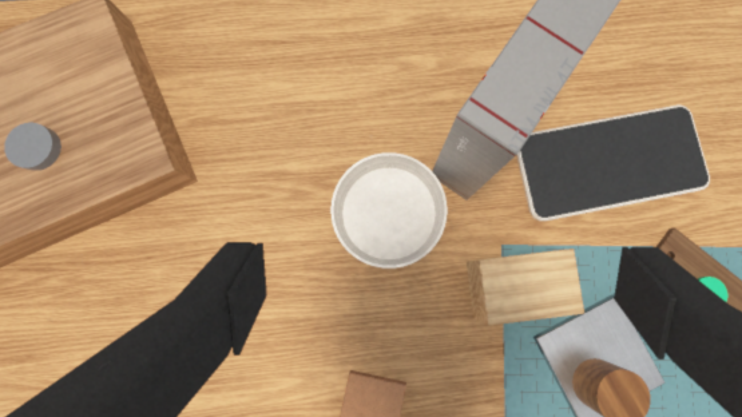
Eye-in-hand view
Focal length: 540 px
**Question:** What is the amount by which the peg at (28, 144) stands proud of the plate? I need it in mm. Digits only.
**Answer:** 10

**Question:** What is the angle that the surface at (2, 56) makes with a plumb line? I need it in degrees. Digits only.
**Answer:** 90

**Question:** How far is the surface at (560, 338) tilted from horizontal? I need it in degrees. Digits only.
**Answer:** 0

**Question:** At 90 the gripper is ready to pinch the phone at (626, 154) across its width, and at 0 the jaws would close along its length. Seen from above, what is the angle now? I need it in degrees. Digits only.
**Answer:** 12

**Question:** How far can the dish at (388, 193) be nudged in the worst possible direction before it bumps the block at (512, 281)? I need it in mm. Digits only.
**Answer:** 28

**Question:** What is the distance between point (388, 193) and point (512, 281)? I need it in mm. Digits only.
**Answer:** 117

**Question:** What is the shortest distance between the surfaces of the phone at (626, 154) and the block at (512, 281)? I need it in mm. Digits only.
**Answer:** 24

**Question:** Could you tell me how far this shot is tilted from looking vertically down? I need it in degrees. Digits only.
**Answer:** 7

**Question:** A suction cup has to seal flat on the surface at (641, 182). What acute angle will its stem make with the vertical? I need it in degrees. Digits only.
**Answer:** 0

